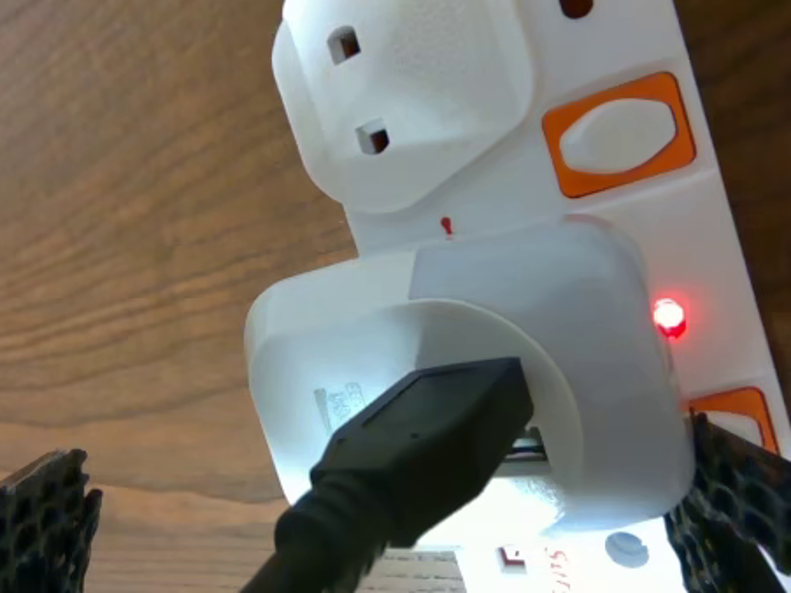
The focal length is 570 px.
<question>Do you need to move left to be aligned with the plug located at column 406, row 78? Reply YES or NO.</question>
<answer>NO.</answer>
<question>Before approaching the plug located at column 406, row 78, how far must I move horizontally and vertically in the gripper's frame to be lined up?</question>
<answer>1.0 cm to the right; 6.1 cm up.</answer>
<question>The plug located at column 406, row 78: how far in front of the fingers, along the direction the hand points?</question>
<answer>About 3.5 cm.</answer>
